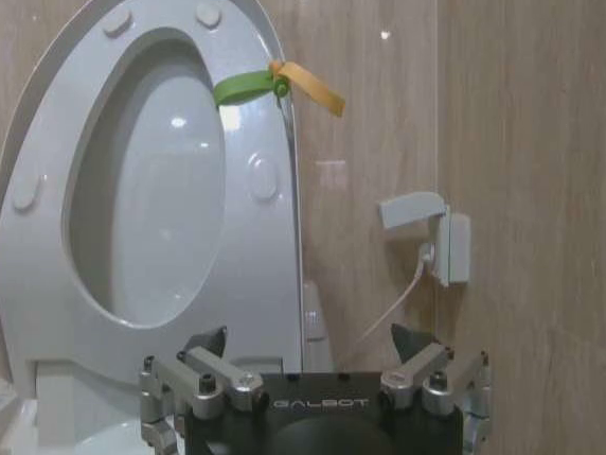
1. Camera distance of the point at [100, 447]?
0.441 meters
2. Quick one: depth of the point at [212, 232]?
0.484 meters
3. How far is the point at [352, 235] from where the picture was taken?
0.781 meters
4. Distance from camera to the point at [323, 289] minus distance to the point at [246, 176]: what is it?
0.364 meters
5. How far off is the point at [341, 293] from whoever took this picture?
0.781 meters
